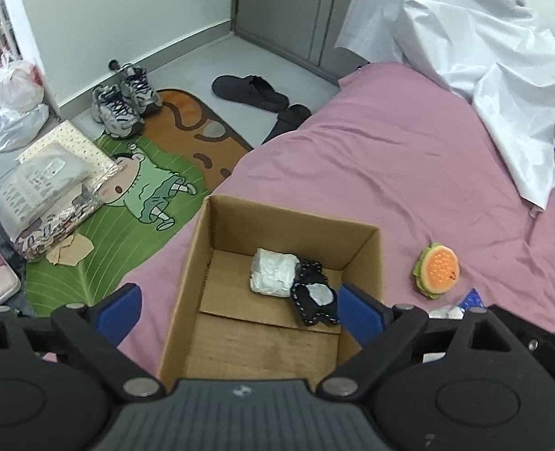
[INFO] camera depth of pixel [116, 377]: 0.060 m
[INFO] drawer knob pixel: No drawer knob in this image
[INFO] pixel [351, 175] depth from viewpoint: 0.436 m
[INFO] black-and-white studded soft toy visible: True
